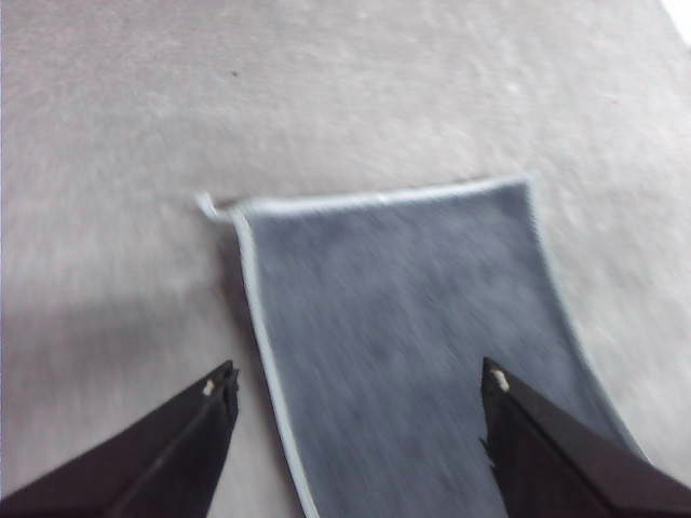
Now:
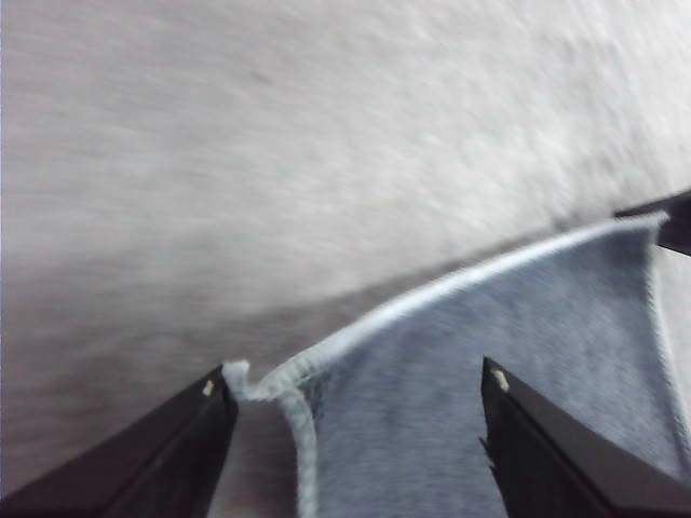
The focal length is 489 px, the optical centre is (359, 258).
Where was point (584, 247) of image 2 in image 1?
[476, 196]
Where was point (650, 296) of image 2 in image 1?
[536, 235]
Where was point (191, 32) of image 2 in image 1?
[196, 49]
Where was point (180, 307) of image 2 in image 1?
[185, 183]
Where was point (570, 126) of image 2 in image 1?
[475, 123]
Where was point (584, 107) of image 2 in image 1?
[489, 112]
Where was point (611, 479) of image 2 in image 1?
on the gripper
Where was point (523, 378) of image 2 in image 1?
[421, 271]
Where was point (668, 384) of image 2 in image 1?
[562, 306]
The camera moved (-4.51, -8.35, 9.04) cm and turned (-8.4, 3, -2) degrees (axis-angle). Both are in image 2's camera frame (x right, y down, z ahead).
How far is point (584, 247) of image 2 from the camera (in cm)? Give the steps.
In image 1: (476, 196)
Lens distortion: small
Corrected for the turn = (476, 196) rotated by (8.4, -3, 2) degrees = (456, 126)
Shift in x = 456 - 584 = -128 px
Pixels from centre = 456 - 359 = 97 px
Depth = (focal length · move right - pixels from centre · move ahead) / shift = (489 · (-4.51) - 97 · 9.04) / (-128) = (-2205.39 - 876.88) / (-128) = -3082.27 / (-128) = 24.1 cm
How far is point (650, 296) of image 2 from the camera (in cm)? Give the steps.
In image 1: (536, 235)
Lens distortion: small
Corrected for the turn = (536, 235) rotated by (8.4, -3, 2) degrees = (512, 169)
Shift in x = 512 - 650 = -138 px
Pixels from centre = 512 - 359 = 153 px
Depth = (focal length · move right - pixels from centre · move ahead) / shift = (489 · (-4.51) - 153 · 9.04) / (-138) = (-2205.39 - 1383.12) / (-138) = -3588.51 / (-138) = 26.0 cm
